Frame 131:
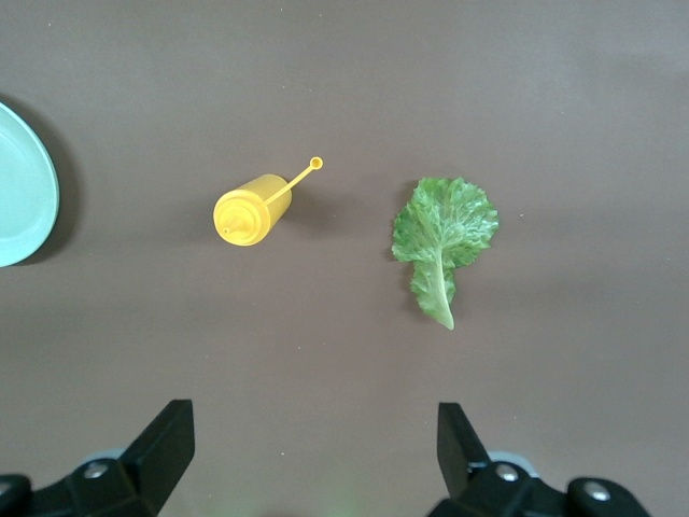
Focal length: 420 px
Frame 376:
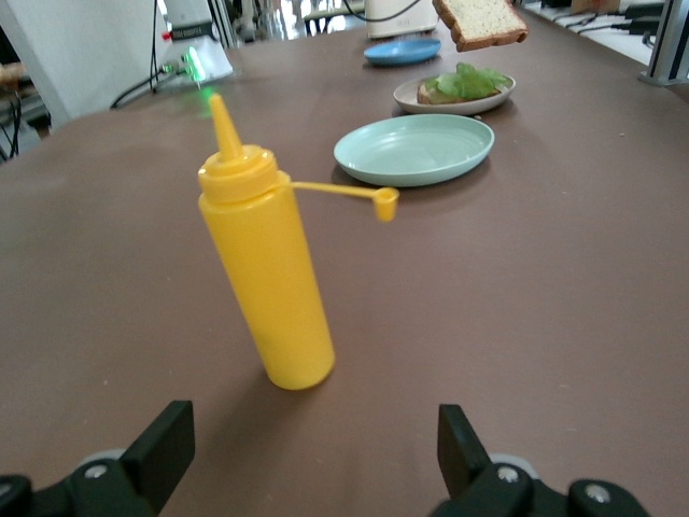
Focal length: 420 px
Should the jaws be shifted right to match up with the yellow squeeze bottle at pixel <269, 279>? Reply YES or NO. NO
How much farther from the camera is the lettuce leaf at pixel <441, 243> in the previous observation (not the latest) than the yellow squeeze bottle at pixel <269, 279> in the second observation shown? 250 mm
